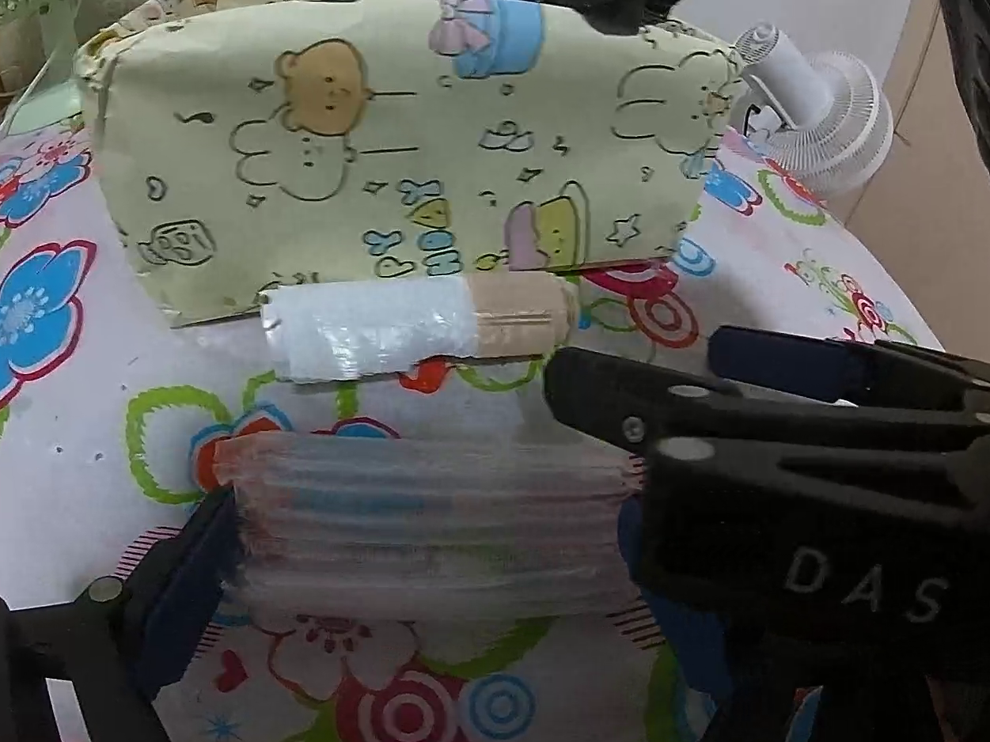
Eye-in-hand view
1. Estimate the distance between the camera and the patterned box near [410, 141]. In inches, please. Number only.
4.4
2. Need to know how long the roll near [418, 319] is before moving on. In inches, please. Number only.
3.7
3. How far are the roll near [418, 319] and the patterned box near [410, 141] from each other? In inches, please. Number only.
2.0
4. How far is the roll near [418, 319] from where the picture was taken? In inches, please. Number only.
5.4
